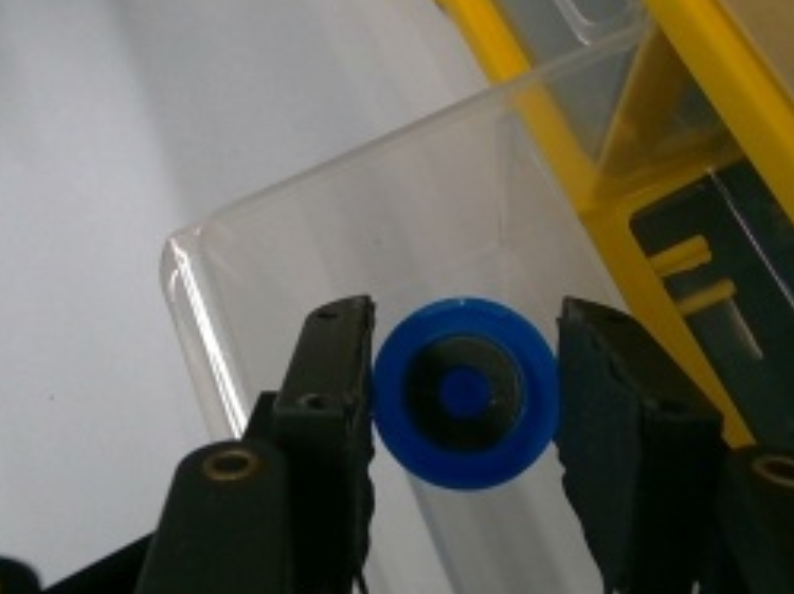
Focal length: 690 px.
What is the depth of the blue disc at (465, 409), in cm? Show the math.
Physical size ≈ 2.3 cm
Edge pixels: (465, 300), (465, 487)
Size in the image = 487 - 300 = 187 px
Distance from the camera = focal length × physical size / size in the image = 690 × 2.3 / 187 = 8.5 cm
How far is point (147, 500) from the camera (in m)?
0.223
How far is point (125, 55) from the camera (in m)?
0.278
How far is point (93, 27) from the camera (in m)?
0.285
